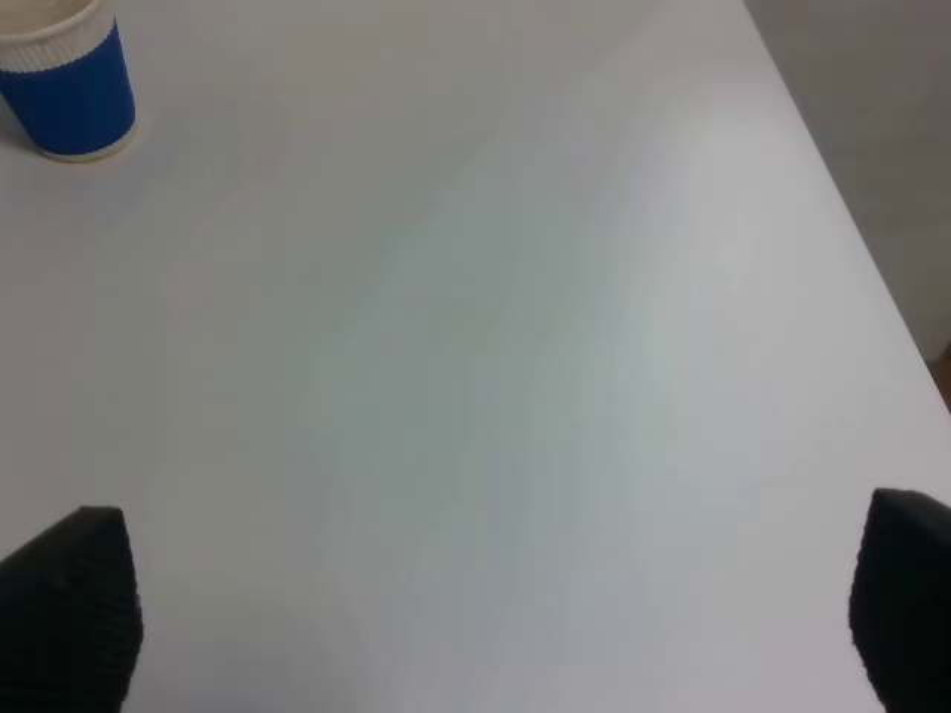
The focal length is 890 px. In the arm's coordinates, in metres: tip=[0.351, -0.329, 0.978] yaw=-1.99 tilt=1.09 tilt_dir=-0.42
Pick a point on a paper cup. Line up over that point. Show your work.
Paper cup: at (64, 77)
Going straight down, the gripper lands: below the image
Gap right in the image ≈ -0.211 m
Gap up in the image ≈ 0.354 m
Image right, in the arm's axes = (cos(yaw), sin(yaw)) = (cos(-1.99), sin(-1.99)) = (-0.407, -0.913)
Image up, in the arm's axes = (-sin(yaw), cos(yaw)) = (0.913, -0.407)
Move = gap right · image right + gap up · image up = -0.211 · (-0.407, -0.913) + 0.354 · (0.913, -0.407) = (0.409, 0.049) m
Goal = tip + move = (0.351, -0.329) + (0.409, 0.049) = (0.760, -0.280) m
Distance to move = √(0.409² + 0.049²) = 0.412 m
Lined up before the move (within 0.02 m)? 0.412 ≥ 0.02, so no
